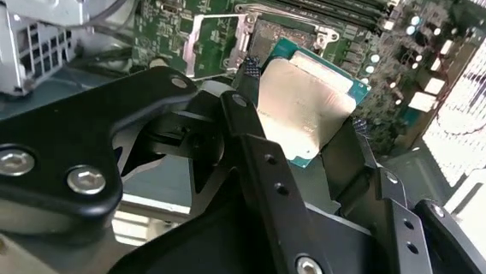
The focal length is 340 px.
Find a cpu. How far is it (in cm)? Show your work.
Pixel: (304, 110)
Edges: (260, 79), (338, 129)
Apparent size = sqrt((338 - 260)^2 + (129 - 79)^2) = 93 px
Real size ≈ 4.2 cm
Distance from the camera = focal length * real size / apparent size = 340 * 4.2 / 93 = 15.4 cm
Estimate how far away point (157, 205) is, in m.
0.250
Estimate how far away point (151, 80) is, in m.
0.098
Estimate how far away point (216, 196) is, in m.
0.092
